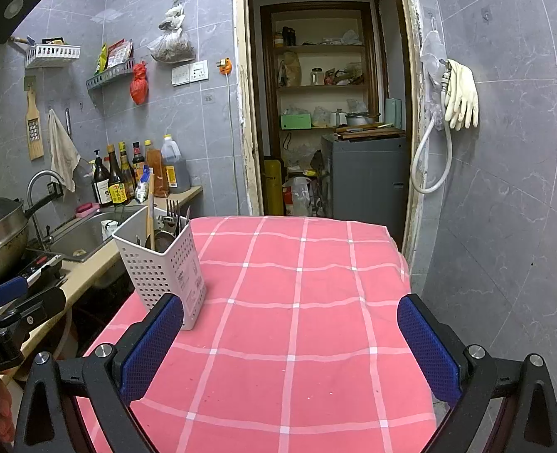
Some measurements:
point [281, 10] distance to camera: 162.4cm
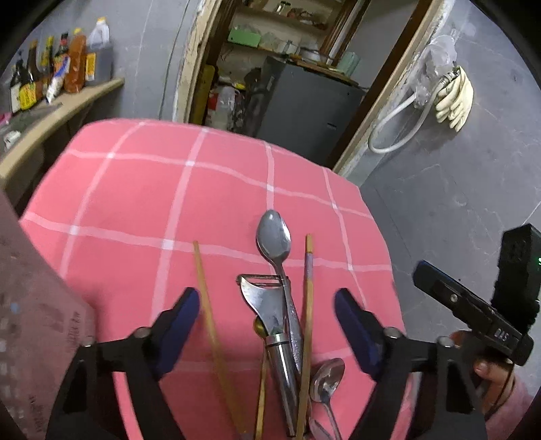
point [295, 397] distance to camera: 12.3cm
